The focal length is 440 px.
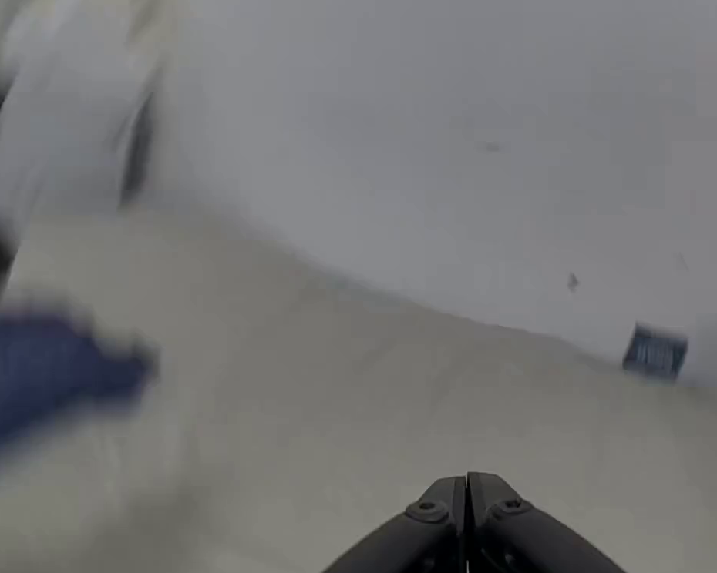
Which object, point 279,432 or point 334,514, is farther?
point 279,432

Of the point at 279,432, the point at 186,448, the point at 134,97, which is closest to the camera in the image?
the point at 186,448

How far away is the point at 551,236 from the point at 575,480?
0.737 metres

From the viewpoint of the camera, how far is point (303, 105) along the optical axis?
4.241 feet

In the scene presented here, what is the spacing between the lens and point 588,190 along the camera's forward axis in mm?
1029

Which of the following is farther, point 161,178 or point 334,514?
point 161,178

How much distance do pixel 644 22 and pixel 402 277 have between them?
1.016 m

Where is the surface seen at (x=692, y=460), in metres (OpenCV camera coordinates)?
(0.583, 0.325, 0.585)

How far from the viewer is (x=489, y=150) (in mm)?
1112

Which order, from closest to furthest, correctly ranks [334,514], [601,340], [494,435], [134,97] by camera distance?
[334,514] → [494,435] → [601,340] → [134,97]

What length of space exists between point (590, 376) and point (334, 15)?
126.5 cm

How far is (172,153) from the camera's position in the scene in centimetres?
152.4

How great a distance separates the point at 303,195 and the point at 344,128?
0.239 m

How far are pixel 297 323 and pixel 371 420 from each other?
28.6 cm

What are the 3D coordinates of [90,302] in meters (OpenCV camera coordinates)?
(-0.450, 0.024, 0.658)

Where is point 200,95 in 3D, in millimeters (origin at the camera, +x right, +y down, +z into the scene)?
(-592, -660, 1437)

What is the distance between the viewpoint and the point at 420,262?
1243mm

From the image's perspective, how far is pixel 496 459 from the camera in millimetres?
556

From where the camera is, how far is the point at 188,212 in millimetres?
1246

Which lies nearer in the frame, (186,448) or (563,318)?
(186,448)

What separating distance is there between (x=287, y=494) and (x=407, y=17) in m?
1.224

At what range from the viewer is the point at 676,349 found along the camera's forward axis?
100.6cm

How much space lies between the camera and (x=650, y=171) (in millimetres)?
952
